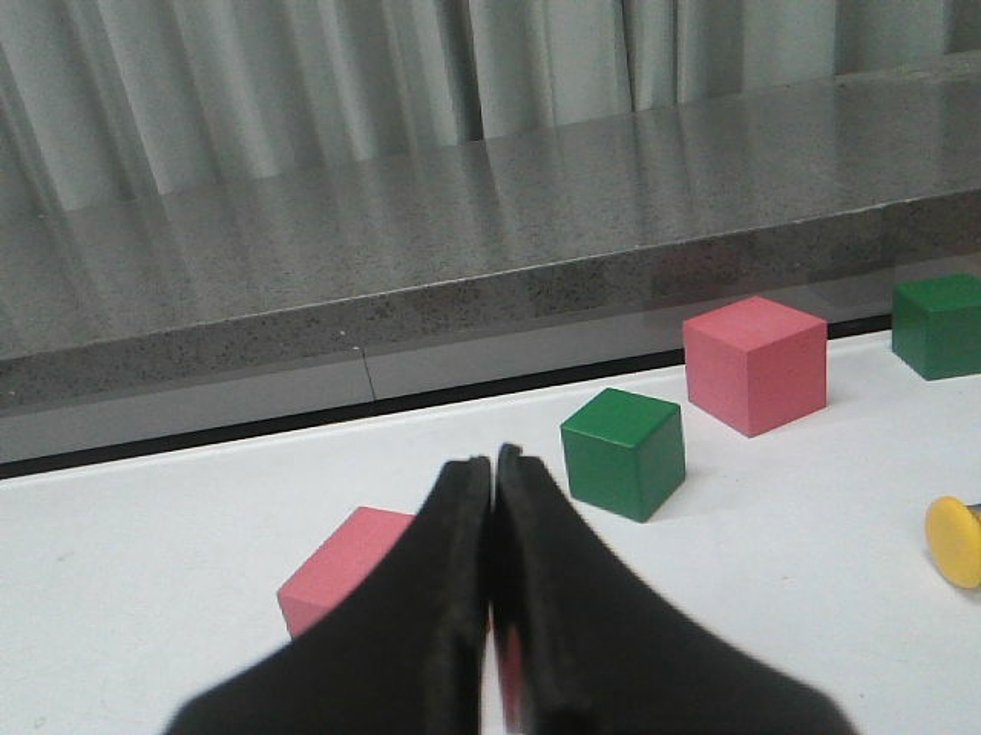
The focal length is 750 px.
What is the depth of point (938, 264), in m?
0.53
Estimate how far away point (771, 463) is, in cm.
43.3
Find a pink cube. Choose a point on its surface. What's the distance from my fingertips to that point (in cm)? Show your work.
Where the fingertips would meet: at (488, 551), depth ≈ 11.6 cm
Pink cube: at (754, 351), depth ≈ 43.7 cm
Forward = object depth - fingertip depth = 43.7 - 11.6 = 32.1 cm
Right of the fingertips ≈ 15.2 cm
Down from the fingertips ≈ -2.4 cm
Total distance = √(forward² + right² + down²) = √(32.1² + 15.2² + (-2.4)²) = 35.6 cm
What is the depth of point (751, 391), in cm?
44.6
